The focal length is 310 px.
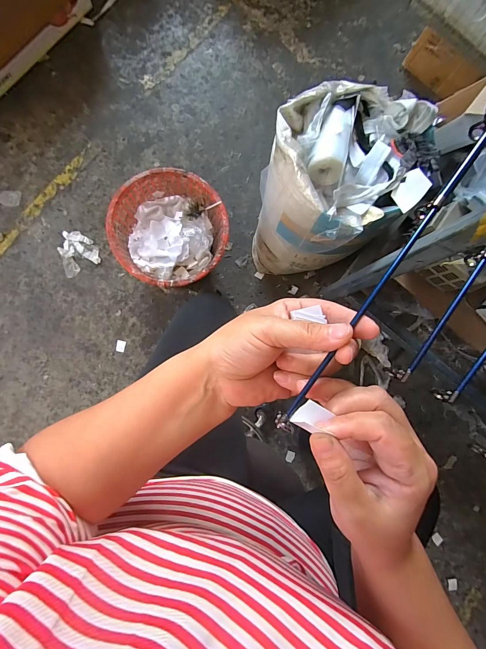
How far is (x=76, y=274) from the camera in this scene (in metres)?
0.952

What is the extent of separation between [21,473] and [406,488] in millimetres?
269

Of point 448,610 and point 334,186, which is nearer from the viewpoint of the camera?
point 448,610

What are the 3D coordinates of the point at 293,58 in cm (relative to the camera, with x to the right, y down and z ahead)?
(17.9, -93.7, 108.2)

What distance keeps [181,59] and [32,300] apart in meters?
0.933

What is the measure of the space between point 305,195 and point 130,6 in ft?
3.401

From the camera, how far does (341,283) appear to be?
84.6cm

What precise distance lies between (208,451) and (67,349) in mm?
691

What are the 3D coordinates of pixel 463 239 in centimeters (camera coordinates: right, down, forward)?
(32.0, -12.4, 44.5)

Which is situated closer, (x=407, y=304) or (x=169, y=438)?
(x=169, y=438)

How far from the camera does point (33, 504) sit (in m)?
0.214

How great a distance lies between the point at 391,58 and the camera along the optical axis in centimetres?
114.1

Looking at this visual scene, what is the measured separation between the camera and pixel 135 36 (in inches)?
40.18

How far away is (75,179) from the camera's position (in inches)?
38.19

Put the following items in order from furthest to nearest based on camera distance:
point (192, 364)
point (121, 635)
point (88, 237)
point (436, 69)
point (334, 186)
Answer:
point (436, 69), point (88, 237), point (334, 186), point (192, 364), point (121, 635)

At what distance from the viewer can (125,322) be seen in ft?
3.154

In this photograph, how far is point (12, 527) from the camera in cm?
18.9

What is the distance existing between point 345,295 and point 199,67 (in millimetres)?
924

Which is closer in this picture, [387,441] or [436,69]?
[387,441]

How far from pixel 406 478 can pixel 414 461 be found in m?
0.011

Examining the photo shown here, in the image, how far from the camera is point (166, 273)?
76.3 cm

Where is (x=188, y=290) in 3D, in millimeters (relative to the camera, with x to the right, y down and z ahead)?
(-171, -108, 969)

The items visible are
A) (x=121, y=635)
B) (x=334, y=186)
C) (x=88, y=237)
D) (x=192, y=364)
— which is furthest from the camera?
(x=88, y=237)
